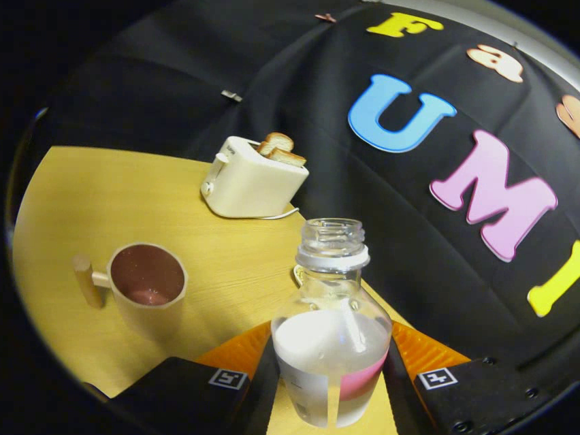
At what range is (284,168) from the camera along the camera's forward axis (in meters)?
0.457

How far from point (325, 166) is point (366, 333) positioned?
708mm

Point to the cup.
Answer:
(146, 283)

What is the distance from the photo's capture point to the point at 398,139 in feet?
1.938

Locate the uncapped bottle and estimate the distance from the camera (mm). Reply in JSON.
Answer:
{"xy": [331, 330], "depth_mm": 84}

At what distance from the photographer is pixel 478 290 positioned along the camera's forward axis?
1.461 feet

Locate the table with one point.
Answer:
(99, 187)

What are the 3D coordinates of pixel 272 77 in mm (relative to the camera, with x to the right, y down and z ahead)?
(-130, -787, 891)

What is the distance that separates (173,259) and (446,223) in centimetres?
64.0

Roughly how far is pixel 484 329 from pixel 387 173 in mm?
679

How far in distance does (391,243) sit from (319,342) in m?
0.605

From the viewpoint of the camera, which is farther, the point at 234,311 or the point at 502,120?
the point at 502,120

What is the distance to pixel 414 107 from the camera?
55.4 cm

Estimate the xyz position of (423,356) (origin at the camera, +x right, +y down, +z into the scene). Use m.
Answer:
(0.059, 0.075, 0.070)

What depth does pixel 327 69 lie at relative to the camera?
72.9cm

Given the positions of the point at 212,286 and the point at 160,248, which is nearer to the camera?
the point at 160,248

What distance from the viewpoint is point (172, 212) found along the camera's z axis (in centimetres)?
41.0

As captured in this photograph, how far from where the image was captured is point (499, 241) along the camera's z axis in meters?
0.417

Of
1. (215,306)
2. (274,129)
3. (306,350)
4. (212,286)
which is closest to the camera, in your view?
(306,350)

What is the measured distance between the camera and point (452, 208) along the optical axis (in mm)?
505
